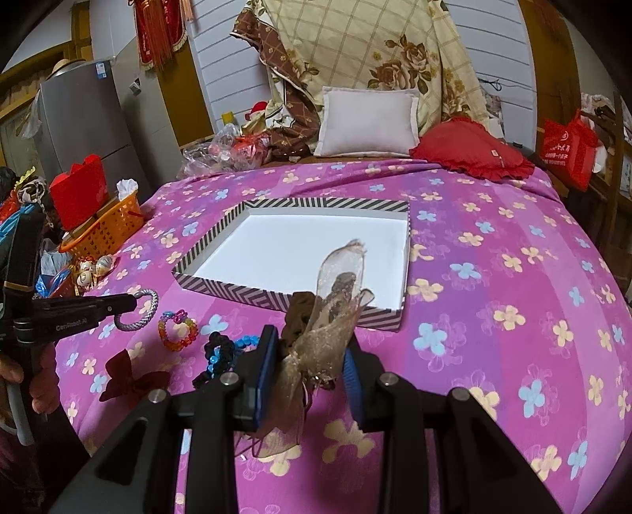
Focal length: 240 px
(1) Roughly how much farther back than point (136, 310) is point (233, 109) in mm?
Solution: 743
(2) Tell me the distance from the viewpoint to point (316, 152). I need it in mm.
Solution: 884
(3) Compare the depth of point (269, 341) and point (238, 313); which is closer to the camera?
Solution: point (269, 341)
